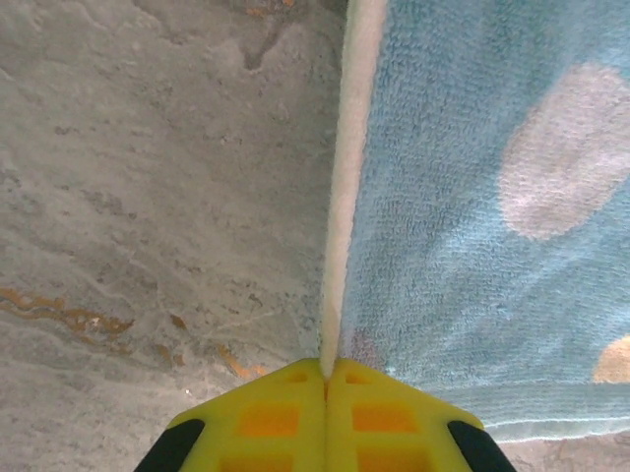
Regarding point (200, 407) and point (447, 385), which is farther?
point (447, 385)

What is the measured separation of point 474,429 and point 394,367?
5.0 centimetres

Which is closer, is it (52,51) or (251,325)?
(52,51)

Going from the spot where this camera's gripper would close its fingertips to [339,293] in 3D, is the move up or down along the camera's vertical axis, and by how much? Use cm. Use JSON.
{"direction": "up", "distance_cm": 2.1}

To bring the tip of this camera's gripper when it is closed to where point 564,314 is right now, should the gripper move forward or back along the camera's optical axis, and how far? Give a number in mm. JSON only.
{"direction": "forward", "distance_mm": 27}

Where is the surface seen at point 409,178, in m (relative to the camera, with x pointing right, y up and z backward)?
(0.022, 0.014, -0.094)

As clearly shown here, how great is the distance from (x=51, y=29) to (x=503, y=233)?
11.2cm

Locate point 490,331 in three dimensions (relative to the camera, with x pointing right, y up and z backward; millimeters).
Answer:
(51, -28, -114)

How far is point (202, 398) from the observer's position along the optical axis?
103 millimetres

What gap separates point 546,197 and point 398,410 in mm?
72

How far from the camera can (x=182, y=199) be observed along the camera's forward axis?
8.6cm

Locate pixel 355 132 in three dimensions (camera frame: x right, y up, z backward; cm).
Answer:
(0.8, 2.4, -8.8)

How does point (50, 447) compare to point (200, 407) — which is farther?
point (50, 447)

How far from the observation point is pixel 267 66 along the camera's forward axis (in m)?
0.083

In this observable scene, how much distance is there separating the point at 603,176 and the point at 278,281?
9.4 cm

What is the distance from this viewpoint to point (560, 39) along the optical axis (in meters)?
0.090

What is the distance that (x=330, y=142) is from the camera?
9.1 cm

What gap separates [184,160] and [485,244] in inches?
3.12

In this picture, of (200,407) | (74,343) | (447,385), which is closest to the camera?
(200,407)

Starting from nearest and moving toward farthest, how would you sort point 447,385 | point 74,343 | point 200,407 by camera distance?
point 200,407 → point 74,343 → point 447,385

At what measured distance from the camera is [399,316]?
105mm

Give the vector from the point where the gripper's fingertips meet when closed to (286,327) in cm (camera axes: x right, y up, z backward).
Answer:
(-1.0, 1.1, -1.0)

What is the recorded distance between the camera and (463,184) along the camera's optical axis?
0.319ft

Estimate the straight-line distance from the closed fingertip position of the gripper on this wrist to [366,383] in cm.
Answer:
1.9

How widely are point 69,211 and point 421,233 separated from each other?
82mm

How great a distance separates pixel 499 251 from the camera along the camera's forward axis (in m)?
0.106

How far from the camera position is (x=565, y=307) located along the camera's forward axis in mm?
119
